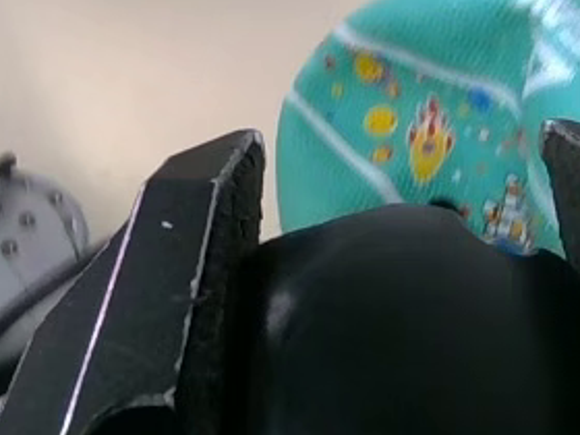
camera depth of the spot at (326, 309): 7.4 cm
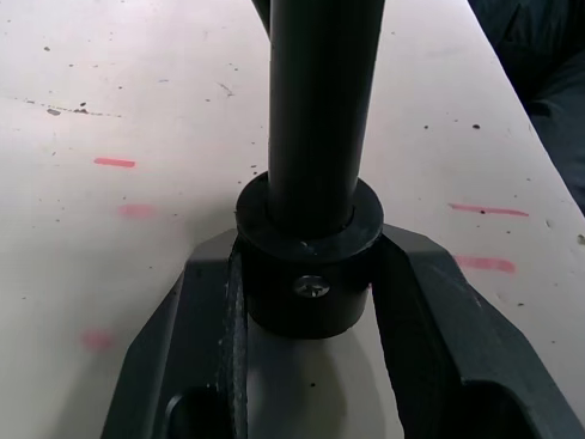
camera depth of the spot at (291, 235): 8.4 cm
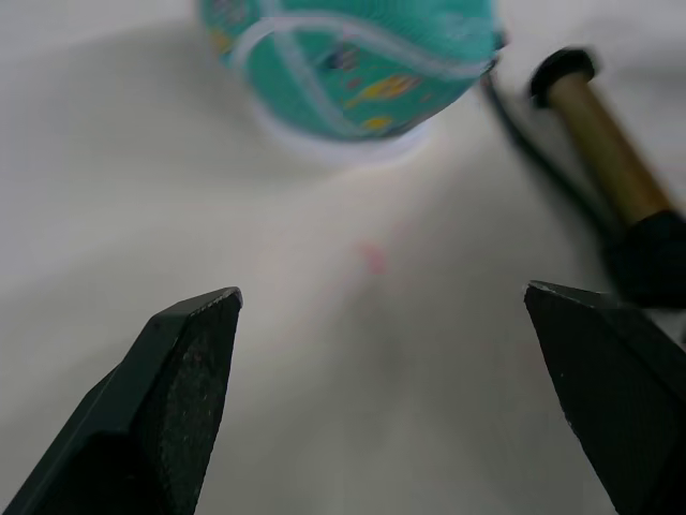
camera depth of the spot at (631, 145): 23.6 cm
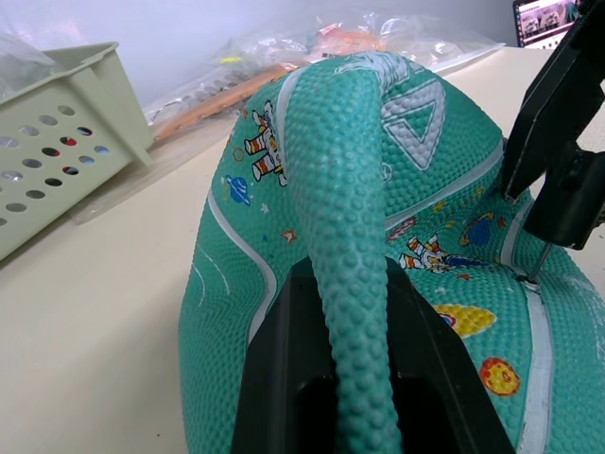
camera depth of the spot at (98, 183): 35.8 cm
